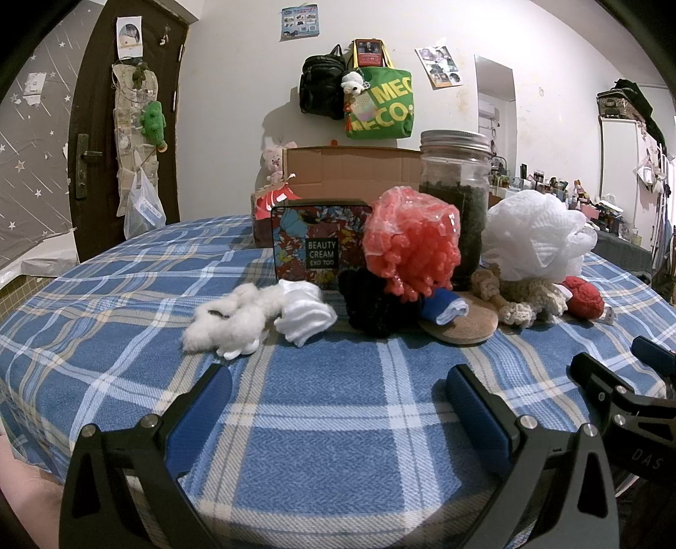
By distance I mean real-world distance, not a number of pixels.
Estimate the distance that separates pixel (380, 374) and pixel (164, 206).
About 60.1 inches apart.

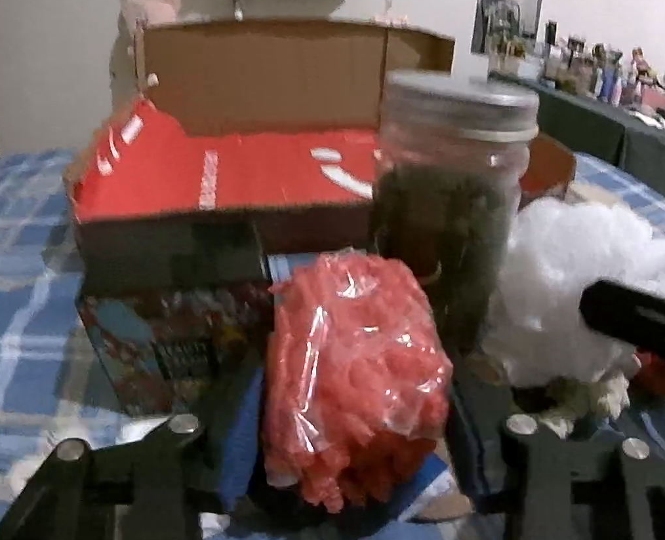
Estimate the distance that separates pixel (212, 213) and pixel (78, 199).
About 3.3 inches apart.

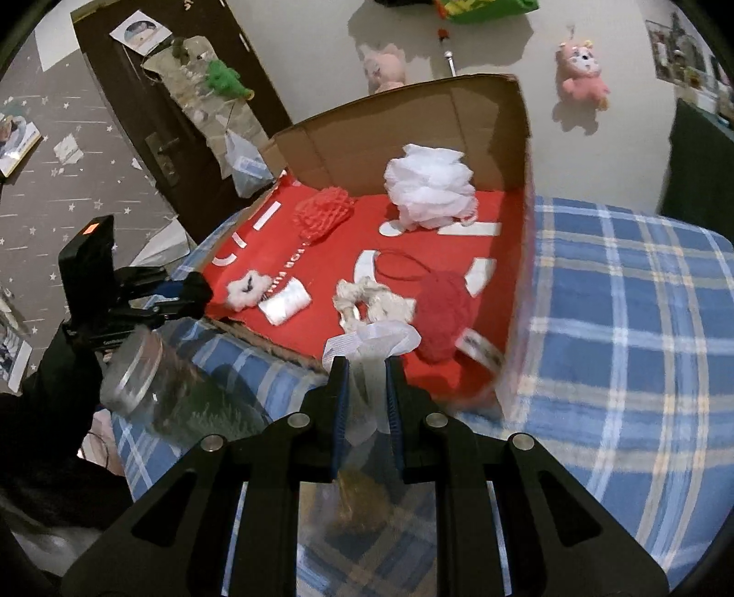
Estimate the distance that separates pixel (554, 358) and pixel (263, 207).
About 15.8 inches apart.

